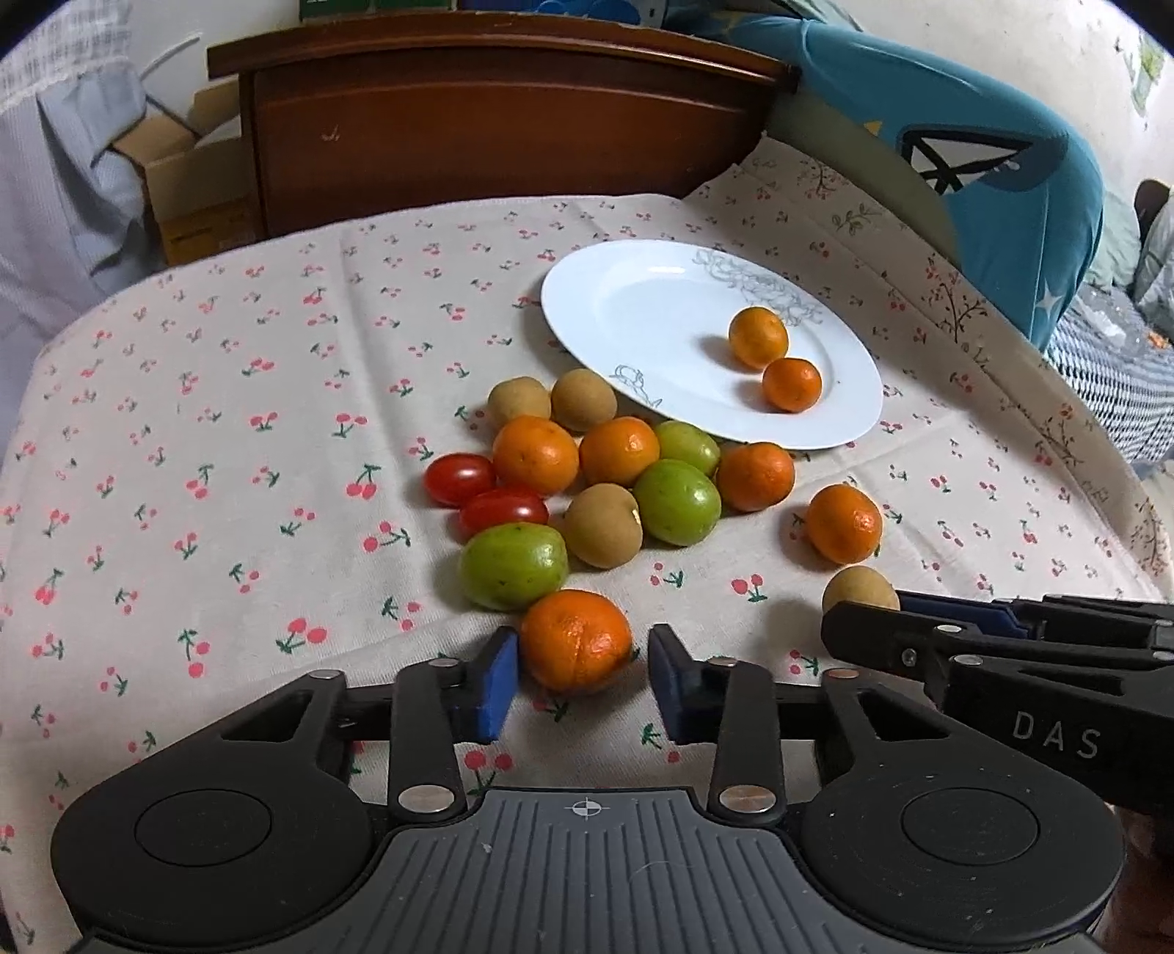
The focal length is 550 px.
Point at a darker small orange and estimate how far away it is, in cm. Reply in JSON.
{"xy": [756, 475], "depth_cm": 20.7}
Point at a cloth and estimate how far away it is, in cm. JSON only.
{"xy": [218, 521], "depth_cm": 17.9}
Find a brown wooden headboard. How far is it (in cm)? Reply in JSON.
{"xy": [389, 111], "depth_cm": 31.8}
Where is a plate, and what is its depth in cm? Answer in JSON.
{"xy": [646, 312], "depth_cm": 30.3}
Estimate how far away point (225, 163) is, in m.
0.374
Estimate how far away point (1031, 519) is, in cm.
25.3
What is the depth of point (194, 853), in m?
0.041
